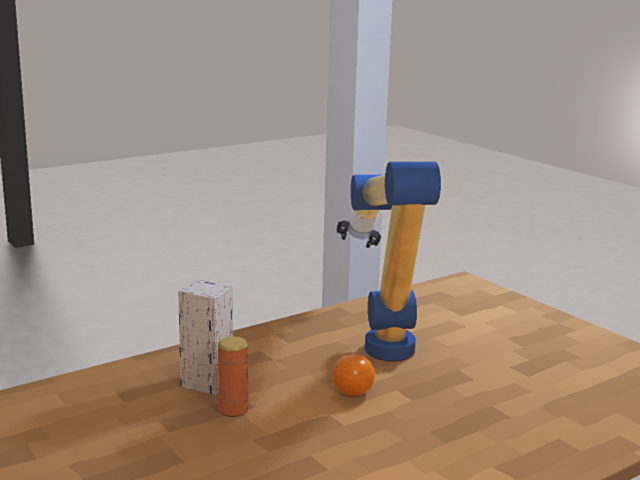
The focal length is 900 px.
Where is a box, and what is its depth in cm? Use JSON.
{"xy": [203, 332], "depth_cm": 163.5}
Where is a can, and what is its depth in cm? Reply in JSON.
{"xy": [233, 376], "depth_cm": 156.1}
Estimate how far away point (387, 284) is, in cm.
176.3
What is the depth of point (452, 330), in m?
1.973
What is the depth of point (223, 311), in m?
1.644
